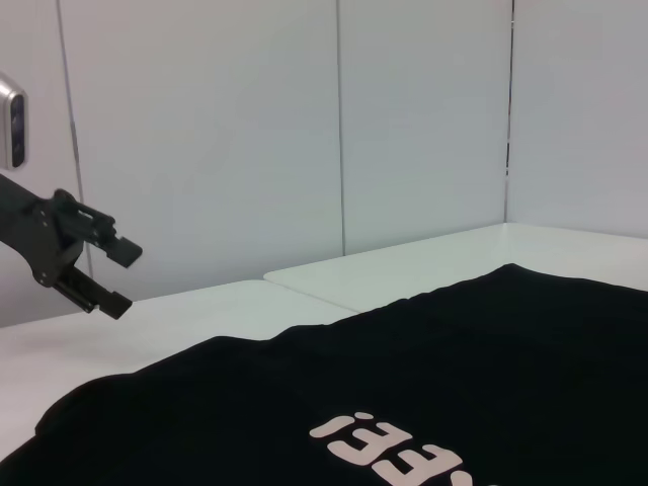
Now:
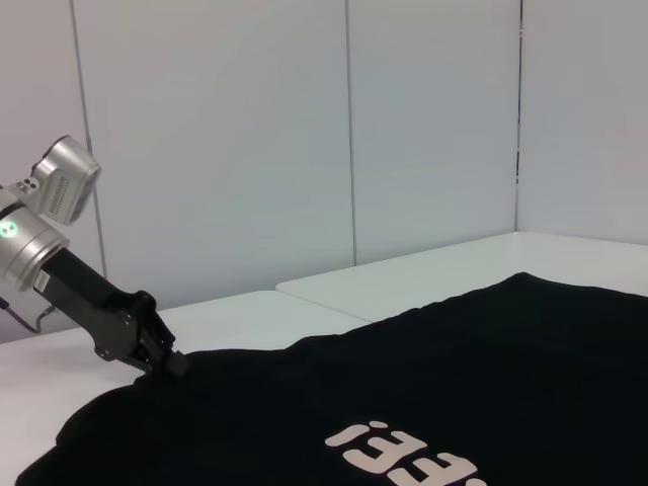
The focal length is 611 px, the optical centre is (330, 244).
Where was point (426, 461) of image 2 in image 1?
[411, 453]
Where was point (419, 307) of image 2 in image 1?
[407, 298]
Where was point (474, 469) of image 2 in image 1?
[459, 461]
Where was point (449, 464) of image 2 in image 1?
[434, 456]
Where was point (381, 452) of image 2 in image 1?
[366, 443]
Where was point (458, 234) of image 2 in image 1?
[447, 225]
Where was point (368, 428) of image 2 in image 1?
[353, 420]
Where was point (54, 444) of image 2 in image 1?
[33, 434]
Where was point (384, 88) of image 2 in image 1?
[375, 77]
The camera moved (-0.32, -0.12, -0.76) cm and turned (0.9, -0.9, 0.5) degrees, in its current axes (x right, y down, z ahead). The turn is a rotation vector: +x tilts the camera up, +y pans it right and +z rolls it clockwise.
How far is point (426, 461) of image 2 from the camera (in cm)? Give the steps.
In image 1: (411, 453)
Lens distortion: small
Without the rotation = (411, 453) rotated by (-0.9, 0.9, -0.5) degrees = (423, 463)
Disparity in x = 423 - 426 = -3 px, too small to triangulate
Depth by eye ≈ 41.1 cm
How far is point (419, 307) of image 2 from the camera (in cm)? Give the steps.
In image 1: (407, 298)
Lens distortion: small
Without the rotation = (407, 298) rotated by (-0.9, 0.9, -0.5) degrees = (417, 307)
Disparity in x = 417 - 419 = -2 px, too small to triangulate
Depth by eye ≈ 77.4 cm
